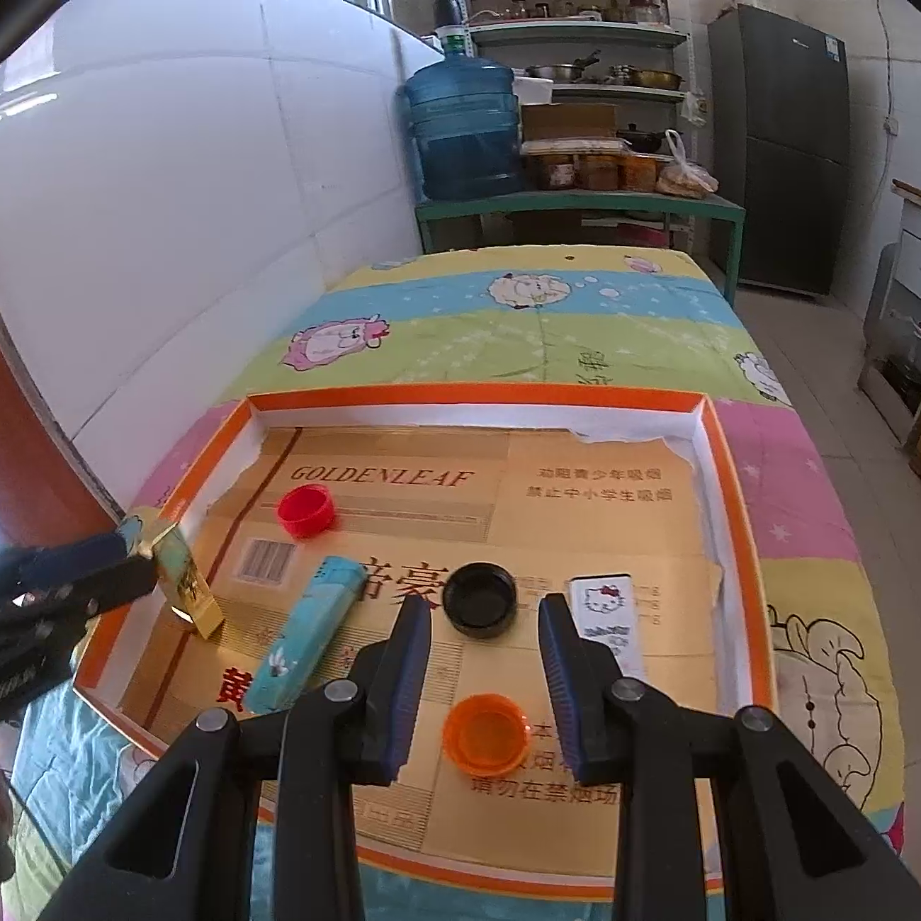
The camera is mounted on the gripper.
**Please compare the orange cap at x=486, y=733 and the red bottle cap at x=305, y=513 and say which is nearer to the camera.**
Pretty sure it's the orange cap.

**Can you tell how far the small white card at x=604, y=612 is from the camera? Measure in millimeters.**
It's about 159 mm away.

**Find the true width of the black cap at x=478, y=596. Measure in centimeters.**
About 2.9 cm across.

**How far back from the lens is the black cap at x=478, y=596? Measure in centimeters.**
That's 17.2 cm.

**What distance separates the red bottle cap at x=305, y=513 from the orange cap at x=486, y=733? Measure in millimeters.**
approx 147 mm

